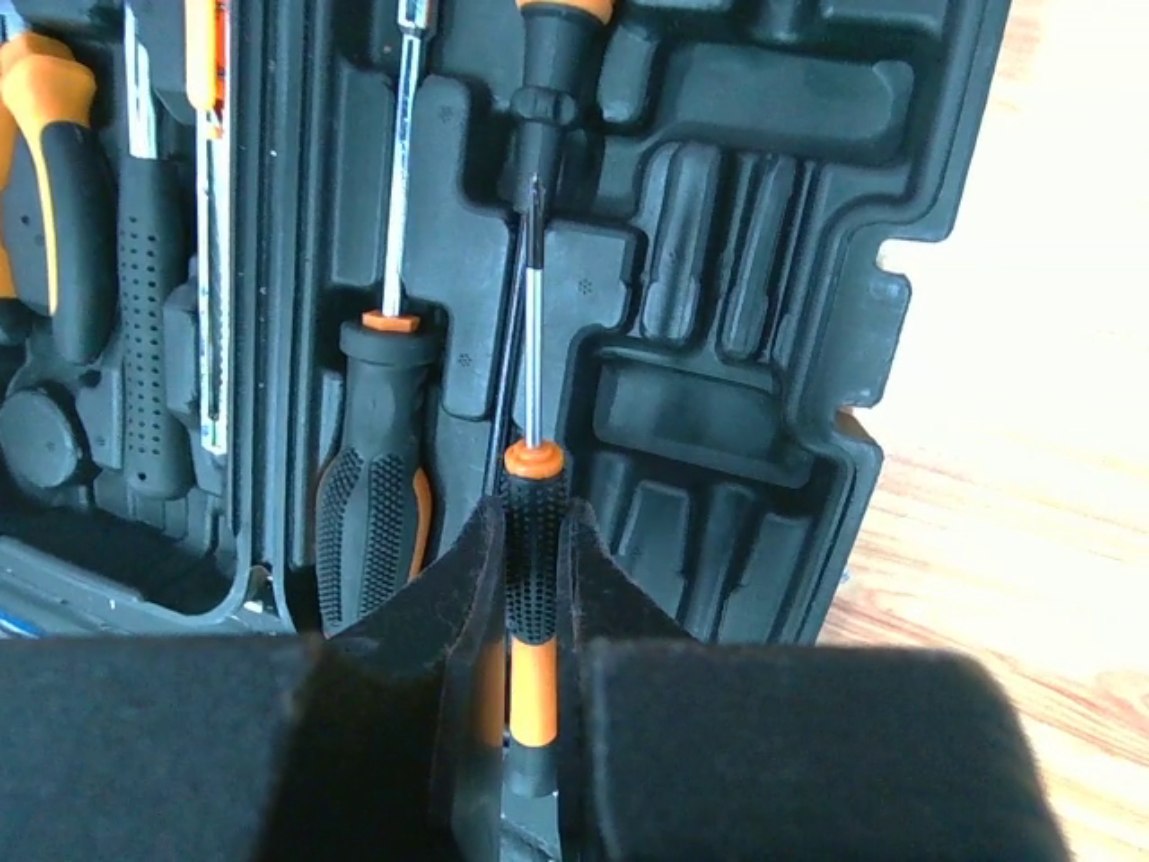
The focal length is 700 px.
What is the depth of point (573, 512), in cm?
13.4
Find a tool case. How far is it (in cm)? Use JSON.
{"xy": [763, 139], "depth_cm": 15.3}
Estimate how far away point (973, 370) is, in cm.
16.2
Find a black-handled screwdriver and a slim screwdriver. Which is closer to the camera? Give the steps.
Black-handled screwdriver: pixel (153, 228), depth ~ 19.9 cm
Slim screwdriver: pixel (532, 483), depth ~ 12.9 cm
Depths: 12.9 < 19.9
Closer: slim screwdriver
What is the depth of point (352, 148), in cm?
17.0
